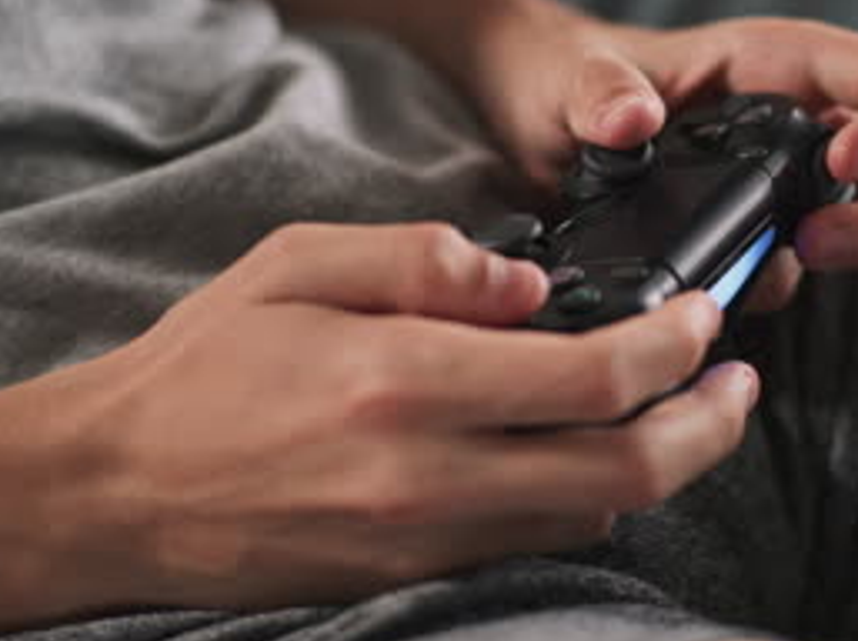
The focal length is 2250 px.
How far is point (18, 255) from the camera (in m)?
0.657
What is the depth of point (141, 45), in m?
0.751
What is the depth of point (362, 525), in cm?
54.5
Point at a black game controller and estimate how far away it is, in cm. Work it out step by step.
Position in the image: (676, 211)
Edge pixels: (532, 318), (829, 138)
Span in the image = √((829 - 532)² + (318 - 138)²) = 347 px
Real span ≈ 9.5 cm
Depth = focal length × real span / span in the image = 2250 × 9.5 / 347 = 61.6 cm
